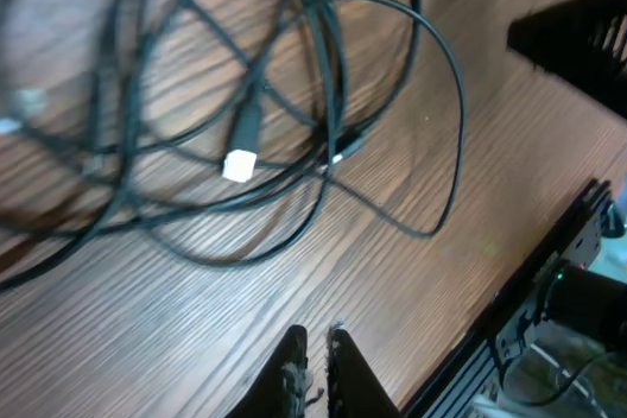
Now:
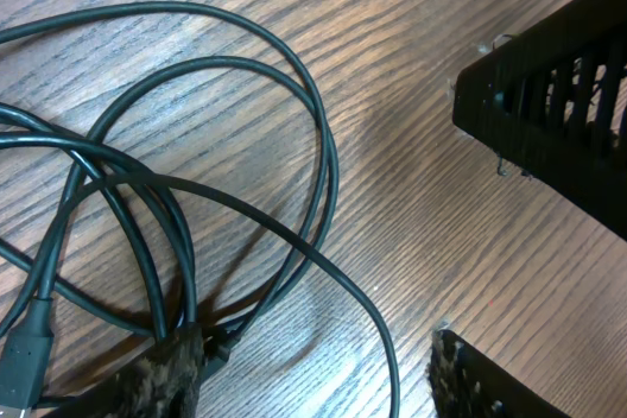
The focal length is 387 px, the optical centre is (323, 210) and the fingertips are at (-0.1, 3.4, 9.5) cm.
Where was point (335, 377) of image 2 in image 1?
[398, 178]
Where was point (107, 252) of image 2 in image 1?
[290, 60]
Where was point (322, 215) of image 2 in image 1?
[407, 60]
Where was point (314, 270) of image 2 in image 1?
[397, 99]
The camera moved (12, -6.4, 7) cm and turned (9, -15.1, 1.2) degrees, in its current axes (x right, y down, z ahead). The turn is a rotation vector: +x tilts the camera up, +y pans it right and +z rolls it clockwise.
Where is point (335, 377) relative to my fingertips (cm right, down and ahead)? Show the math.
Same point in image 1: (398, 178)
Lens distortion: small
Without the rotation = (398, 178) rotated by (-9, 15.1, -1.2) degrees = (512, 236)
Parallax in x = 512 - 335 = 177 px
Pixels from centre = 512 - 323 = 189 px
Depth = (focal length * move right - pixels from centre * move ahead) / parallax = (387 * 12 - 189 * 7) / 177 = (4644 - 1323) / 177 = 3321 / 177 = 18.8 cm
Right of the camera = (x - centre x) * depth / focal length = (335 - 323) * 18.8 / 387 = 0.6 cm
Down from the camera = (y - centre y) * depth / focal length = (377 - 210) * 18.8 / 387 = 8.1 cm
From the fingertips = (right, down, depth) - fingertips = (0.6, 8.1, 18.8) - (-0.1, 3.4, 9.5) = (0.7, 4.7, 9.3) cm
Would closing now pinch that exact spot? no
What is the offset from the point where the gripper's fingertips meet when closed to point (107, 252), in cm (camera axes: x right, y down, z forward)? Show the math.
Same point in image 1: (290, 60)
Lens distortion: small
Without the rotation = (290, 60) rotated by (-9, 15.1, -1.2) degrees = (390, 125)
Parallax in x = 390 - 107 = 283 px
Pixels from centre = 390 - 323 = 67 px
Depth = (focal length * move right - pixels from centre * move ahead) / parallax = (387 * 12 - 67 * 7) / 283 = (4644 - 469) / 283 = 4175 / 283 = 14.8 cm
Right of the camera = (x - centre x) * depth / focal length = (107 - 323) * 14.8 / 387 = -8.3 cm
Down from the camera = (y - centre y) * depth / focal length = (252 - 210) * 14.8 / 387 = 1.6 cm
From the fingertips = (right, down, depth) - fingertips = (-8.3, 1.6, 14.8) - (-0.1, 3.4, 9.5) = (-8.2, -1.8, 5.3) cm
Would closing now pinch that exact spot? no
